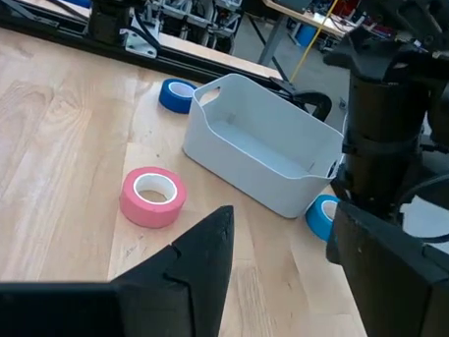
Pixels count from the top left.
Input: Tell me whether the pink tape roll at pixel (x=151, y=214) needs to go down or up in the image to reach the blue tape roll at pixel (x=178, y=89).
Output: Up.
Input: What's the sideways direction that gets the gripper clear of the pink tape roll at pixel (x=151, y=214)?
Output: Right.
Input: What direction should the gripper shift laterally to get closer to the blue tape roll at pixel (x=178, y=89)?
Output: Left.
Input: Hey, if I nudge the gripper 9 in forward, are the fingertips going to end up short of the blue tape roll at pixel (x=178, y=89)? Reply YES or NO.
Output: YES.
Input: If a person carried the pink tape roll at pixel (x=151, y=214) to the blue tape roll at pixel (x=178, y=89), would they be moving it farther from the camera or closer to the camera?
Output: Farther.
